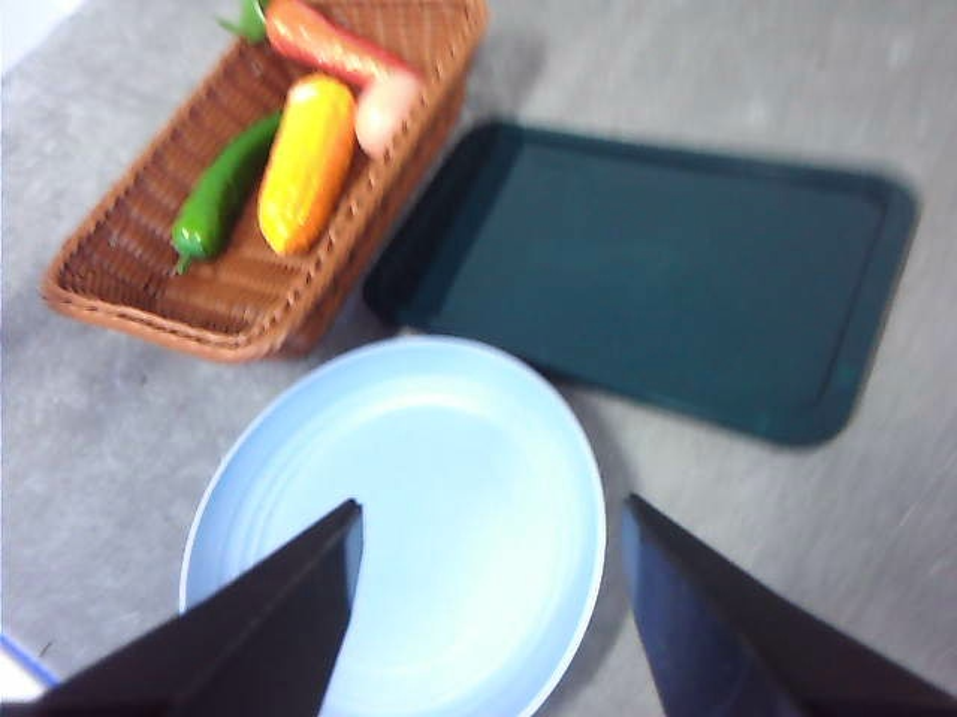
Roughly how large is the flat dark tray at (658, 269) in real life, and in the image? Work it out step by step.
Real size ≈ 27.3 cm
Edge pixels: (425, 189), (883, 325)
Apparent size = √((883 − 425)² + (325 − 189)²) = 478 px
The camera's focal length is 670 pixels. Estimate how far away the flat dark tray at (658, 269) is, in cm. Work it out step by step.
Distance = focal length × real size / apparent size = 670 × 27.3 / 478 = 38.3 cm
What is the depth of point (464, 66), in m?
0.418
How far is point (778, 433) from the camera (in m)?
0.293
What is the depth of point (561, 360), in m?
0.345
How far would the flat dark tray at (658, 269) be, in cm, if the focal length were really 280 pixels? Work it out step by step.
Distance = focal length × real size / apparent size = 280 × 27.3 / 478 = 16.0 cm
